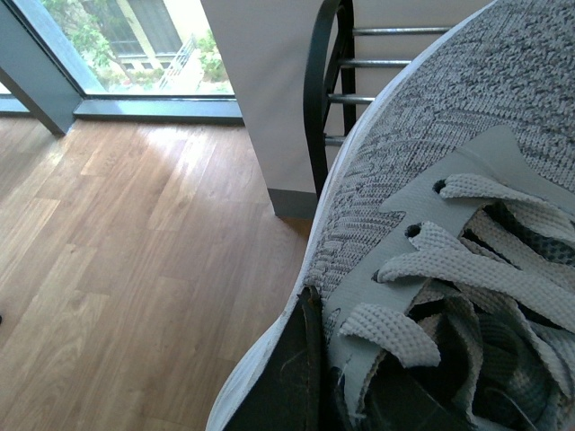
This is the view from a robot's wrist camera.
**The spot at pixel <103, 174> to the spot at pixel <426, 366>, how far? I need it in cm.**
125.9

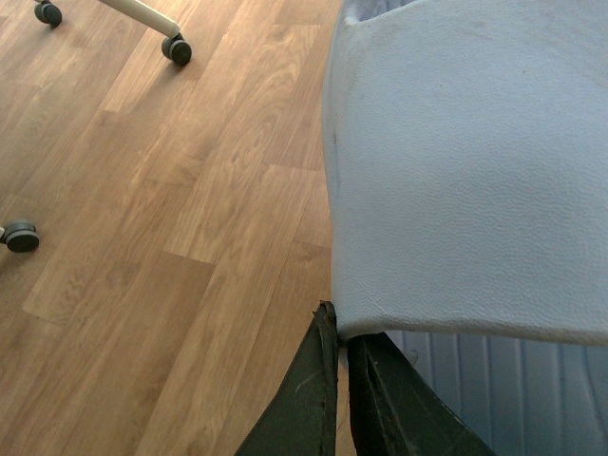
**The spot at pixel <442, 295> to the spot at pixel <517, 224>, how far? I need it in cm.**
1.7

